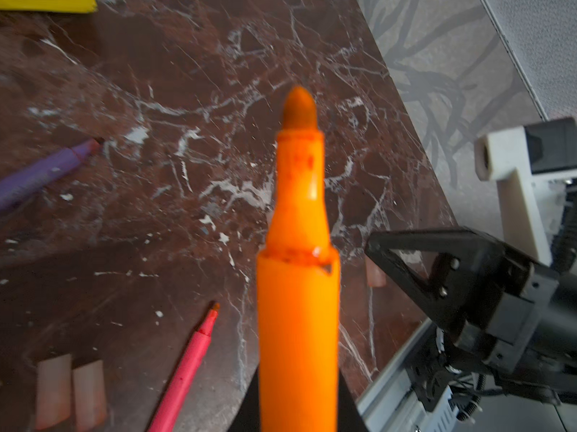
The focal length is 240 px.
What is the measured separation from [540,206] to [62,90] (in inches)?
15.03

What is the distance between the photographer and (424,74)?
584 millimetres

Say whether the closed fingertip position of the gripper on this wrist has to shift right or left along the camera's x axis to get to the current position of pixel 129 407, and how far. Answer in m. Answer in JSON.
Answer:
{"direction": "left", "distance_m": 0.049}

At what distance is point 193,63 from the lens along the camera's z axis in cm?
29.9

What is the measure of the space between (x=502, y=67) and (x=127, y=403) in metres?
0.711

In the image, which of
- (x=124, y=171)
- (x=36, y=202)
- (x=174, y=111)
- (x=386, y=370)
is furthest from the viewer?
(x=386, y=370)

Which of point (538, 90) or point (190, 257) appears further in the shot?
point (538, 90)

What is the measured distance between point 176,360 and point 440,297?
212 mm

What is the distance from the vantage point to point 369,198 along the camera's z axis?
0.398 metres

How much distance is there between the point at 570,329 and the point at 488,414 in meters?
0.151

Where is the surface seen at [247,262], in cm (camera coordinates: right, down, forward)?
(-4.3, 4.7, 26.2)

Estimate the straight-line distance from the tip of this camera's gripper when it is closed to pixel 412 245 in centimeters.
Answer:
12.9

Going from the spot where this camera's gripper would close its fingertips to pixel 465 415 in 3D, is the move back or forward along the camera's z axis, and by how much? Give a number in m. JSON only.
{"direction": "back", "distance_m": 0.027}

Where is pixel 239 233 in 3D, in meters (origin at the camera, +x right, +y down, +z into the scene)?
(-0.053, 0.018, 0.267)

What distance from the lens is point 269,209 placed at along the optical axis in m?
0.295

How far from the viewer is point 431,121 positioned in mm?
598

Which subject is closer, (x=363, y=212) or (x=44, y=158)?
(x=44, y=158)

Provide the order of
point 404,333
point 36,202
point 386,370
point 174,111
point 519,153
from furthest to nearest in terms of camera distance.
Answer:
point 404,333, point 386,370, point 174,111, point 36,202, point 519,153

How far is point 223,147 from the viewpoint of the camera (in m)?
0.287

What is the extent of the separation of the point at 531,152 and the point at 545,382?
25.6 centimetres

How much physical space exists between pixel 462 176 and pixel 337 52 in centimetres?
40.3

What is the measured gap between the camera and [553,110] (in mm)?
429

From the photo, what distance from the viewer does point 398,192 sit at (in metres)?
0.448

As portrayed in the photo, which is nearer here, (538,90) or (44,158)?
(44,158)

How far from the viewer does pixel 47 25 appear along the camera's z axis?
23.1 centimetres

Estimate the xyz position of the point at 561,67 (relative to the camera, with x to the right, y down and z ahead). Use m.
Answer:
(0.489, -0.249, 0.411)

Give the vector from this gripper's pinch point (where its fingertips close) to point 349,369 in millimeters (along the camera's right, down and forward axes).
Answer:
(70, 120, 193)
